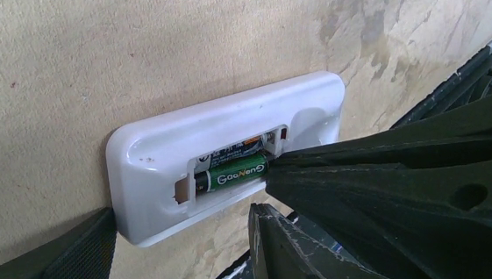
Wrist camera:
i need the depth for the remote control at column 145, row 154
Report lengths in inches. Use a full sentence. From where the picture was taken, the remote control at column 145, row 154 is about 4.9 in away.
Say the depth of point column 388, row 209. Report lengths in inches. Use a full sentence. The range from the camera to point column 388, row 209 is 5.0 in.
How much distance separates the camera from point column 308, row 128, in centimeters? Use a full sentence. Point column 308, row 128 appears at a camera distance of 18.3 cm.
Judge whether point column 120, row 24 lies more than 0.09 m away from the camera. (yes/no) yes
